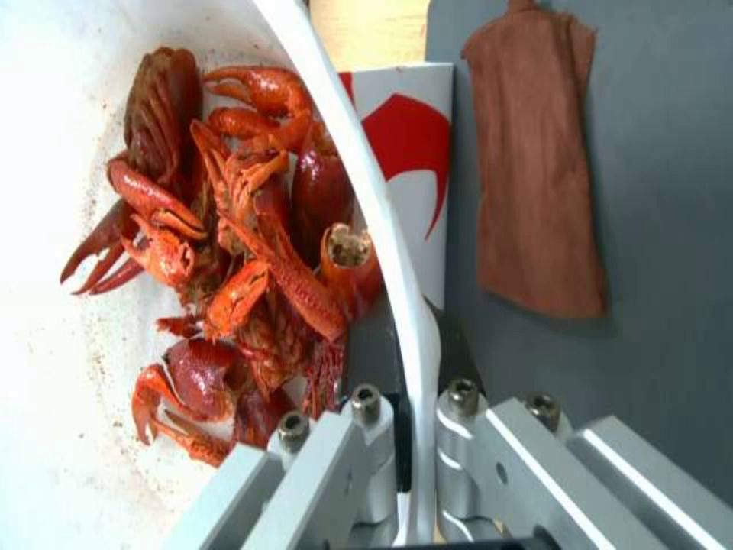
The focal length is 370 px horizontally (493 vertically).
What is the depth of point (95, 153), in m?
0.179
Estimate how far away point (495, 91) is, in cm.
32.7
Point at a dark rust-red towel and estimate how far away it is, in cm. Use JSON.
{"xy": [527, 58], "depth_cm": 29.5}
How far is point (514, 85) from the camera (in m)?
0.308
